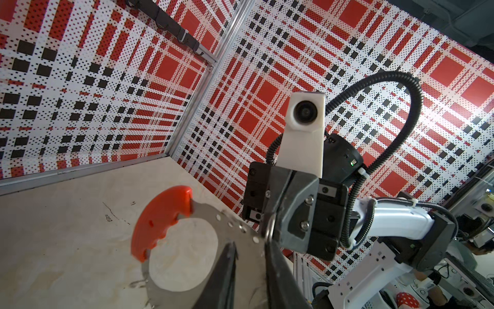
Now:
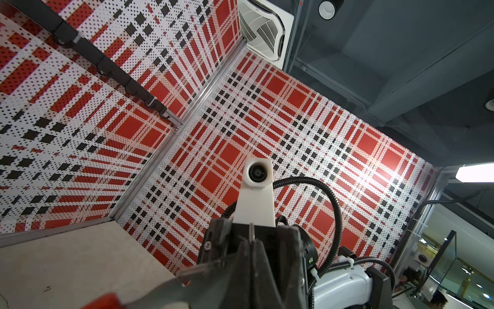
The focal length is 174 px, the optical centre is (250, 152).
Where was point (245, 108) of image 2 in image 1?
[285, 35]
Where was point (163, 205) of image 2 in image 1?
[207, 144]
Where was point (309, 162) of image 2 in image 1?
[360, 99]
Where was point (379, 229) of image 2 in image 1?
[436, 174]
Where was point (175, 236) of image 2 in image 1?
[219, 171]
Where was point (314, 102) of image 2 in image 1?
[378, 16]
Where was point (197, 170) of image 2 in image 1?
[234, 111]
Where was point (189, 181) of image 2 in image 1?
[228, 122]
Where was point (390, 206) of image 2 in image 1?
[459, 150]
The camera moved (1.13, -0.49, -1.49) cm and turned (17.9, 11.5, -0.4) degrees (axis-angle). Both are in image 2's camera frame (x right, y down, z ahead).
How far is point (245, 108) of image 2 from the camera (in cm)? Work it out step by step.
In image 1: (285, 35)
Lens distortion: small, but non-square pixels can throw off triangulation
Depth ~ 80.7 cm
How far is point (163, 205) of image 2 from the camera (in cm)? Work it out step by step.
In image 1: (207, 144)
Lens distortion: small
Corrected for the turn = (207, 144) rotated by (-17.9, -11.5, 0.4) degrees = (165, 201)
Shift in y = 201 - 205 = -4 px, too small to triangulate
Depth ~ 75.5 cm
